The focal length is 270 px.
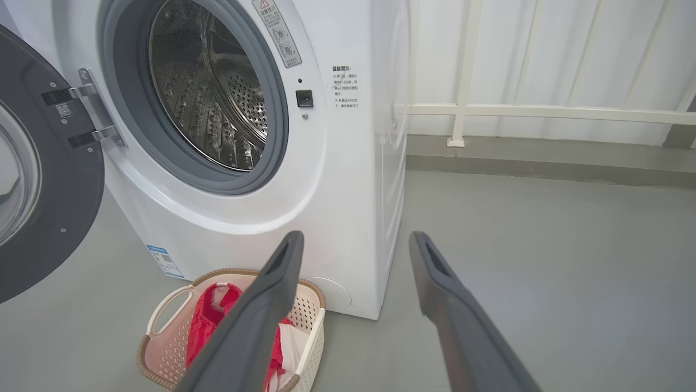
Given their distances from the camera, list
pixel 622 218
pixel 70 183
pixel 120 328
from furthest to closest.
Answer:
1. pixel 622 218
2. pixel 120 328
3. pixel 70 183

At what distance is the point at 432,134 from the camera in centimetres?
112.9

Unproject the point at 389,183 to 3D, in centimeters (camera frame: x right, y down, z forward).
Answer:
(7.5, -2.1, 46.9)

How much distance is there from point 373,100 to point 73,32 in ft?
1.52

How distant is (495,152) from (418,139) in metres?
0.30

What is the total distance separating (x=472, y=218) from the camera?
80.9 cm

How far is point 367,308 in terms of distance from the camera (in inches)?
19.59

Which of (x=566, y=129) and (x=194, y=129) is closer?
(x=194, y=129)

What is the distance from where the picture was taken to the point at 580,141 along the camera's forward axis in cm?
103.2

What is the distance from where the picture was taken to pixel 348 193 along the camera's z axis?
1.216ft

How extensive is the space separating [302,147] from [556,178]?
1.02 metres

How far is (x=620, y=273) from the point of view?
0.58 meters

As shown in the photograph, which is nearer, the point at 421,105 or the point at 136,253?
the point at 136,253

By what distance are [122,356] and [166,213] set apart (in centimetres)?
29.9

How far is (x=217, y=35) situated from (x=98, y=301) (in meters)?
0.71

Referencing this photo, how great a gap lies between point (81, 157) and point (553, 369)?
85.5 centimetres

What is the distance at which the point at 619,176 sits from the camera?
2.965 ft

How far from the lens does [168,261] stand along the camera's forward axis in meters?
0.63

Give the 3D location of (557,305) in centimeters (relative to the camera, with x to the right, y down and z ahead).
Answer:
(43.0, 22.4, 52.8)

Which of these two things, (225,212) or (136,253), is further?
(136,253)

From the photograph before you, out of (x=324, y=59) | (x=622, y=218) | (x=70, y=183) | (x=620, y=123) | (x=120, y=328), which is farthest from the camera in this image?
(x=620, y=123)

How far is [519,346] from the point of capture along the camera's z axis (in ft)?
1.52

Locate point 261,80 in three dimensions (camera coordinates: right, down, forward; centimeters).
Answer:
(-10.8, -14.6, 33.4)
